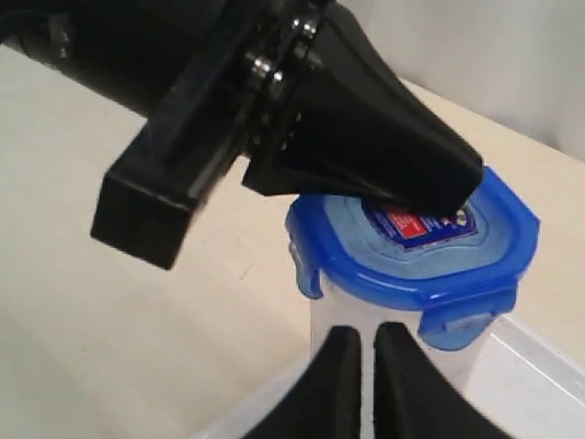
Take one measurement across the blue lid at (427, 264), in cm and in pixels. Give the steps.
Real size ≈ 9.1 cm
Endpoints: (298, 285), (536, 248)
Apparent size = sqrt((536 - 298)^2 + (285 - 248)^2) = 241 px
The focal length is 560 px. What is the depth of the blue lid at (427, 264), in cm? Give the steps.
Depth = focal length * real size / apparent size = 560 * 9.1 / 241 = 21.1 cm
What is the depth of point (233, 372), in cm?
35.4
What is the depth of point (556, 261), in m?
0.47
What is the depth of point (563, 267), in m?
0.47
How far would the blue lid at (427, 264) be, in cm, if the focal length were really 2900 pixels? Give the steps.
Depth = focal length * real size / apparent size = 2900 * 9.1 / 241 = 109.5 cm
